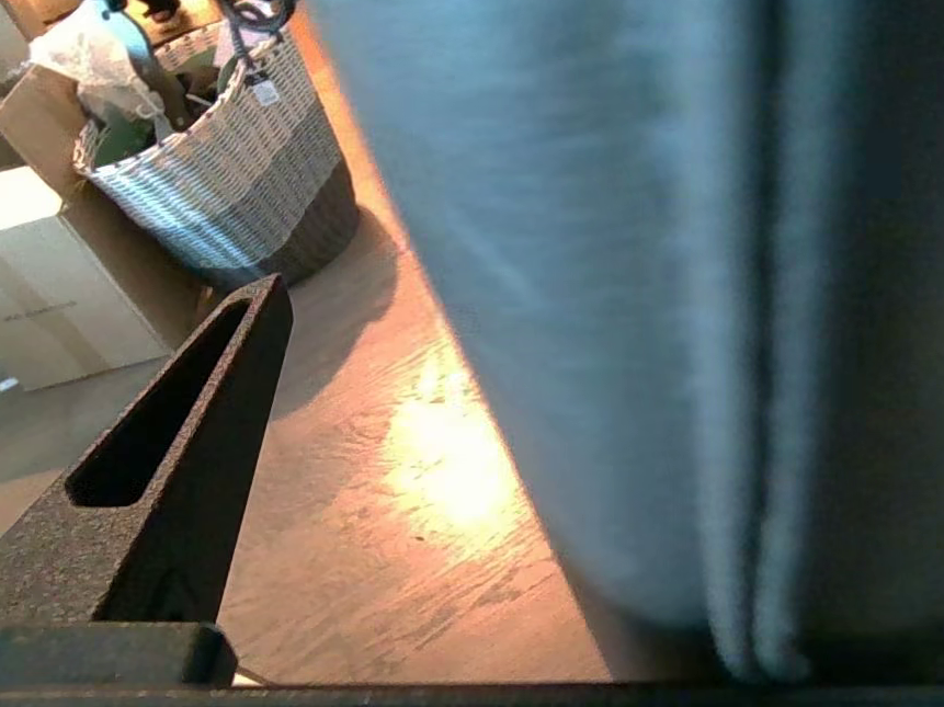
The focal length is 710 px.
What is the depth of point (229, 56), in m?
1.096
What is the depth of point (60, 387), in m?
1.208
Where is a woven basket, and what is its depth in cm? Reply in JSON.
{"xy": [239, 193], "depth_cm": 108.5}
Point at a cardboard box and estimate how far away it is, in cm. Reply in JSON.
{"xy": [49, 283], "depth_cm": 106.5}
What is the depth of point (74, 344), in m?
1.151
